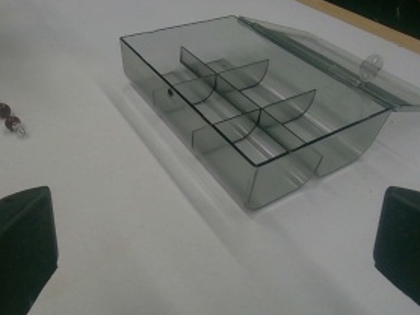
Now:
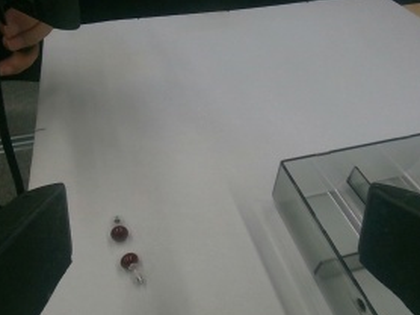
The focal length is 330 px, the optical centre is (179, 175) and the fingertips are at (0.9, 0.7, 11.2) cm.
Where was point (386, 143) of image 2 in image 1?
[195, 24]
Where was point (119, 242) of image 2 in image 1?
[4, 117]
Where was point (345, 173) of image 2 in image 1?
[176, 52]
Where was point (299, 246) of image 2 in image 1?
[147, 98]
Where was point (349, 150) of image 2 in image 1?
[170, 29]
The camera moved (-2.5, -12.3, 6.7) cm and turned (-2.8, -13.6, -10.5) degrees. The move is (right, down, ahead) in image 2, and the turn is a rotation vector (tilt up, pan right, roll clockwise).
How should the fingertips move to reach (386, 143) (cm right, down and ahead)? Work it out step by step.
Same point in image 1: (195, 24)
Lens distortion: small
Corrected for the turn = (195, 24) rotated by (2.8, 13.6, 10.5) degrees = (309, 9)
Disparity in y = 9 - 143 = -134 px
Pixels from centre = 9 - 175 = -166 px
Depth = (focal length · move down - pixels from centre · move ahead) / disparity = (330 · (-12.3) - (-166) · 6.7) / (-134) = (-4059 - (-1112.2)) / (-134) = -2946.8 / (-134) = 22.0 cm
Right of the camera = (x - centre x) · depth / focal length = (386 - 179) · 22.0 / 330 = 13.8 cm
Down from the camera = (y - centre y) · depth / focal length = (143 - 175) · 22.0 / 330 = -2.1 cm
Offset = (right, down, depth) - fingertips = (13.8, -2.1, 22.0) - (0.9, 0.7, 11.2) = (12.9, -2.8, 10.8) cm
If I closed now, would that point be between the fingertips? no
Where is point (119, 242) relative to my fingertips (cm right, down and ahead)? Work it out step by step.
Same point in image 1: (4, 117)
Lens distortion: small
Corrected for the turn = (4, 117) rotated by (2.8, 13.6, 10.5) degrees = (106, 84)
Disparity in y = 84 - 242 = -158 px
Pixels from centre = 84 - 175 = -91 px
Depth = (focal length · move down - pixels from centre · move ahead) / disparity = (330 · (-12.3) - (-91) · 6.7) / (-158) = (-4059 - (-609.7)) / (-158) = -3449.3 / (-158) = 21.8 cm
Right of the camera = (x - centre x) · depth / focal length = (119 - 179) · 21.8 / 330 = -4.0 cm
Down from the camera = (y - centre y) · depth / focal length = (242 - 175) · 21.8 / 330 = 4.4 cm
Offset = (right, down, depth) - fingertips = (-4.0, 4.4, 21.8) - (0.9, 0.7, 11.2) = (-4.9, 3.7, 10.6) cm
If I closed now, would that point be between the fingertips? no
